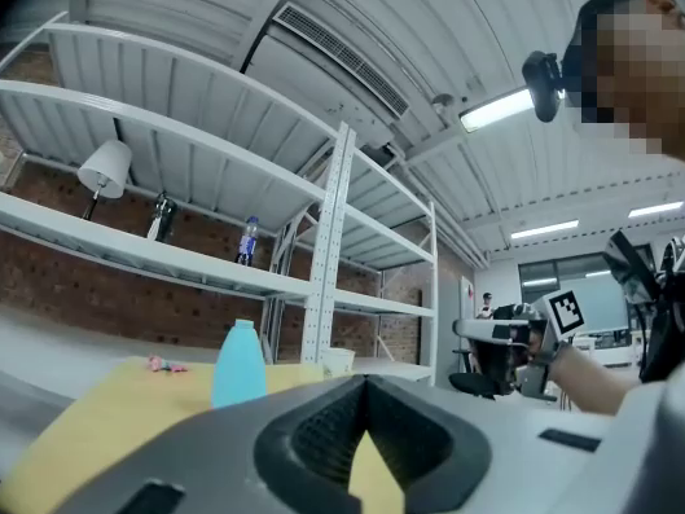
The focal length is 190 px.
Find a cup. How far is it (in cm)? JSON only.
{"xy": [338, 363], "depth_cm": 40.2}
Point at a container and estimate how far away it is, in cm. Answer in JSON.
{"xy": [241, 363], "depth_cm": 22.3}
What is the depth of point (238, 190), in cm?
80.4
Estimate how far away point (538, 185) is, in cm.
217.2
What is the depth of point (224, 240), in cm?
104.4
